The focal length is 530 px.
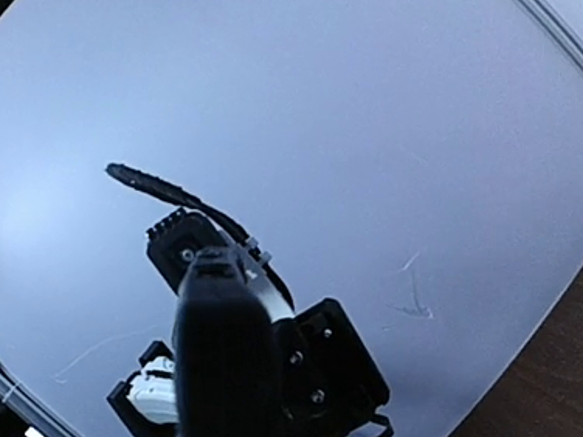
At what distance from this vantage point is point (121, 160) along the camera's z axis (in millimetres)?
712

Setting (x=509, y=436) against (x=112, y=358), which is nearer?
(x=509, y=436)

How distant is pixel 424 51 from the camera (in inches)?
30.33

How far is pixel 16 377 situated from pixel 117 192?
32.3cm

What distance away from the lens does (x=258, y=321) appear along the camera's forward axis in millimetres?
60

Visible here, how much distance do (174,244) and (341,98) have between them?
1.781ft

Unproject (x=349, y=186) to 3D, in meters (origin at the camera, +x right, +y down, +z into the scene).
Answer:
(0.083, -0.046, 0.754)

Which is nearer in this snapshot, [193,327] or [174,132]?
[193,327]

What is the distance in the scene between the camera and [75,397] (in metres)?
0.701

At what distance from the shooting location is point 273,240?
2.426 ft

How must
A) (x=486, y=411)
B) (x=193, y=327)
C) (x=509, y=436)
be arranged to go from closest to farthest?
(x=193, y=327) < (x=509, y=436) < (x=486, y=411)

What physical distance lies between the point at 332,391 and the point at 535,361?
551 millimetres

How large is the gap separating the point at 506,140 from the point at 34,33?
2.443 feet

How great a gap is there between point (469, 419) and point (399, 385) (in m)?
0.121

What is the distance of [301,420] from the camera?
233 mm

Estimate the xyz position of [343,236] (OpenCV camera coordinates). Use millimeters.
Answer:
(74, 25, 752)

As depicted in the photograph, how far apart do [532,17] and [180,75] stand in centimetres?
59.3

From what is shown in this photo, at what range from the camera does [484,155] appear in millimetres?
782

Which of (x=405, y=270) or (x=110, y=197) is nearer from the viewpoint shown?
(x=110, y=197)

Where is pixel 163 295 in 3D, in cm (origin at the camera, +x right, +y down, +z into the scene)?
(-17.9, 10.8, 71.8)

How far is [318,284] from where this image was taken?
2.453ft

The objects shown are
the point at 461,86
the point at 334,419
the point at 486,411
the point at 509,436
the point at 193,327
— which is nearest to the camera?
the point at 193,327

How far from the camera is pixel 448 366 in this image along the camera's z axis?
30.45 inches
